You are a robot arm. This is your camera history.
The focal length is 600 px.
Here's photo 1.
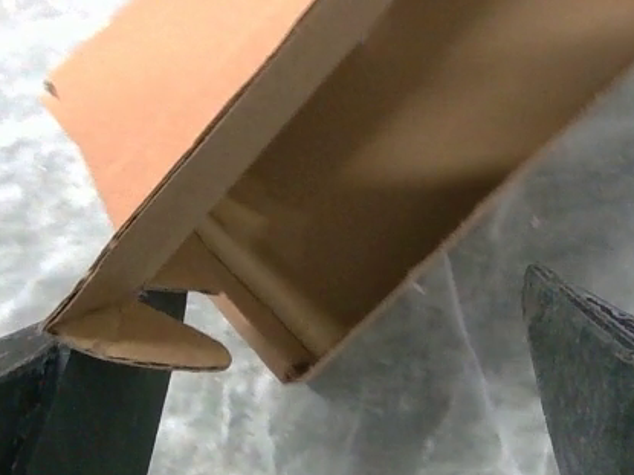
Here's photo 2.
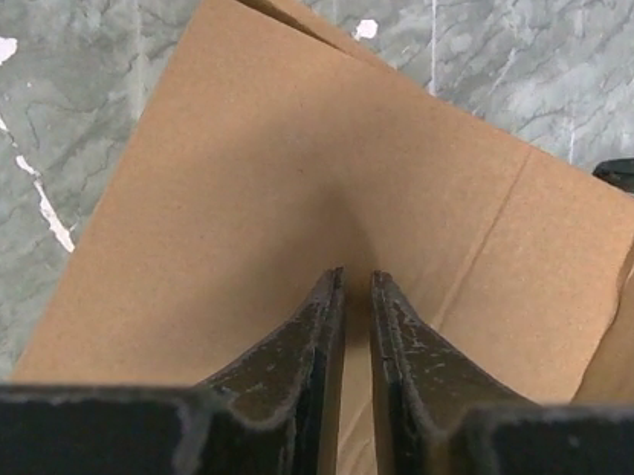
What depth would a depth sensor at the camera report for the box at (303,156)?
0.151 m.
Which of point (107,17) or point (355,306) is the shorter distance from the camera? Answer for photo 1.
Point (355,306).
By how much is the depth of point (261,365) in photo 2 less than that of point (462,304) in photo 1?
0.109 m.
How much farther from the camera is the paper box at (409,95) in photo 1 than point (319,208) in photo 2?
0.058 m.
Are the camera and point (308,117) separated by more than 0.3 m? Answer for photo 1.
No.
